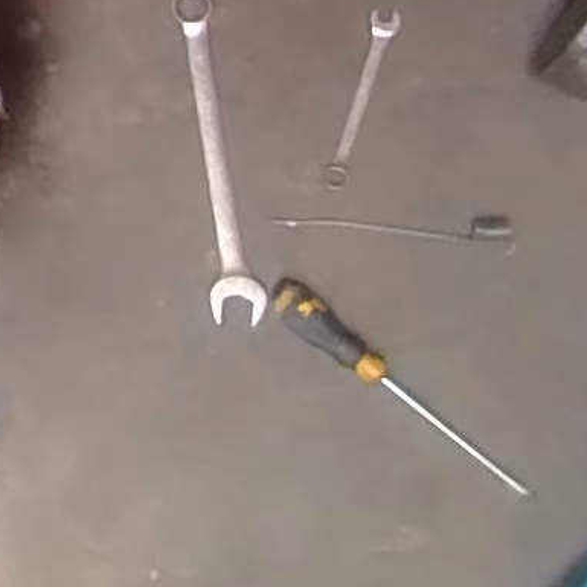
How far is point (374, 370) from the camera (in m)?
0.75
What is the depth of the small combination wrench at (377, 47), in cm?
82.4
